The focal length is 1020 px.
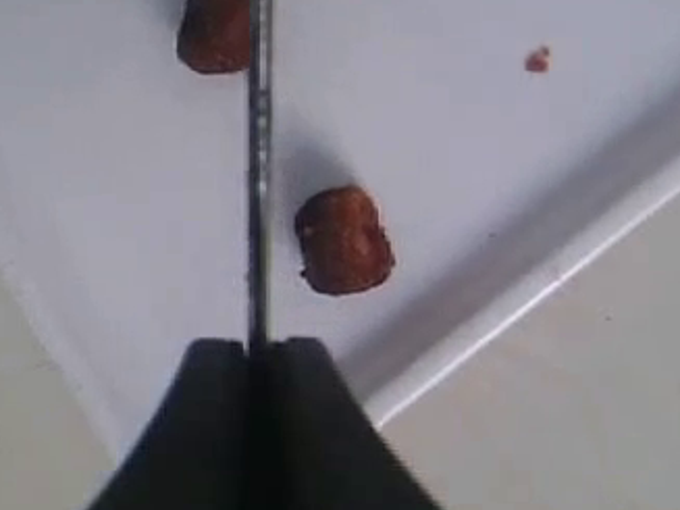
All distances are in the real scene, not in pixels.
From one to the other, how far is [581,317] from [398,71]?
0.243ft

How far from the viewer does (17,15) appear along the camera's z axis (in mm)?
297

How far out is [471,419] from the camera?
24.7 centimetres

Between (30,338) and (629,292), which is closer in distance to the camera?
(629,292)

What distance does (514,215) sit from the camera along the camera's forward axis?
9.79 inches

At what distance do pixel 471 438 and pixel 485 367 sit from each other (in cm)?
1.6

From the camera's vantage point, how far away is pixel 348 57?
26.5 cm

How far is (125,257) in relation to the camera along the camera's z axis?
0.277 meters

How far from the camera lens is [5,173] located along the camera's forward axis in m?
0.291

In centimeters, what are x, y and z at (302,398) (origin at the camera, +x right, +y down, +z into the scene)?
(-0.4, 1.4, 10.2)

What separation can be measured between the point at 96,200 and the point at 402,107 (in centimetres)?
8.9

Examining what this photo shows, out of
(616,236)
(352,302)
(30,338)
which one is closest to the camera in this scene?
(616,236)

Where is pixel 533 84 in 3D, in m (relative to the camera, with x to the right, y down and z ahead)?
(0.047, -0.041, 0.251)

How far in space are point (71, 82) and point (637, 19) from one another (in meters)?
0.154

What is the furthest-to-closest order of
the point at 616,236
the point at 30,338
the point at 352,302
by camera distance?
the point at 30,338 → the point at 352,302 → the point at 616,236

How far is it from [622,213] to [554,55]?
43mm

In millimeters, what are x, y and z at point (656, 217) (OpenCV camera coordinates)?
(71, -9, 241)

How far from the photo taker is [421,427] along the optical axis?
9.85 inches

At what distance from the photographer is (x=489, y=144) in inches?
9.94

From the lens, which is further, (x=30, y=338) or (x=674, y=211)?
(x=30, y=338)

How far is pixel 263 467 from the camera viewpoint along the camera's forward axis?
0.360ft

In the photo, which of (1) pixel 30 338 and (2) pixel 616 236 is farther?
(1) pixel 30 338

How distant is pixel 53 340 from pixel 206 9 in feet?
0.327
